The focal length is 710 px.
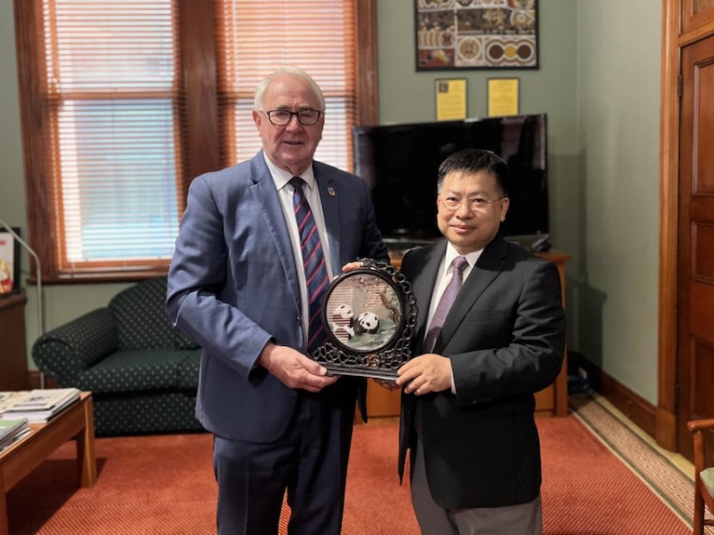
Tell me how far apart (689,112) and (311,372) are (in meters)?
2.27

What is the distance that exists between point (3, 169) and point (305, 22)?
198 cm

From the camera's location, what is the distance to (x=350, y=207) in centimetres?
178

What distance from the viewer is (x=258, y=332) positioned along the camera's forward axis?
157cm

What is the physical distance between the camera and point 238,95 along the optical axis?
429 cm

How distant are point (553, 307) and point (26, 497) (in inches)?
97.6

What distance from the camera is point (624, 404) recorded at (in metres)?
3.72

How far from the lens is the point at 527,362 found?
56.9 inches

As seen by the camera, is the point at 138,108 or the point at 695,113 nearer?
the point at 695,113

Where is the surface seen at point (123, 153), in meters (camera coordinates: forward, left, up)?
(4.27, 1.39, 0.68)

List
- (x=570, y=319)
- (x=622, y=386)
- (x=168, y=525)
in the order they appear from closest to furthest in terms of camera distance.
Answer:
(x=168, y=525), (x=622, y=386), (x=570, y=319)

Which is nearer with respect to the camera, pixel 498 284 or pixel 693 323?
pixel 498 284

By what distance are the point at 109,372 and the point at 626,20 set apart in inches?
124

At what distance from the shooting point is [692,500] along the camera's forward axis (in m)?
2.66

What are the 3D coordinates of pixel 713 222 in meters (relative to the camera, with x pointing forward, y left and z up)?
(2.84, -1.44, 0.18)

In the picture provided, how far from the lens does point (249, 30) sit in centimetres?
424

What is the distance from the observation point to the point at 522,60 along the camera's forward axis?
167 inches

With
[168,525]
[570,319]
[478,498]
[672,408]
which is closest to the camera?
[478,498]

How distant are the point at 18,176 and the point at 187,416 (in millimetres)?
1813

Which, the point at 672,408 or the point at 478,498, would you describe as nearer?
the point at 478,498

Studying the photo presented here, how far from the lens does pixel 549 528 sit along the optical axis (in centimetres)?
254

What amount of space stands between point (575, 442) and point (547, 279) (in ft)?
7.06

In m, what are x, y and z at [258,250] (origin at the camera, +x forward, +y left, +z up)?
(1.64, 0.23, 0.04)
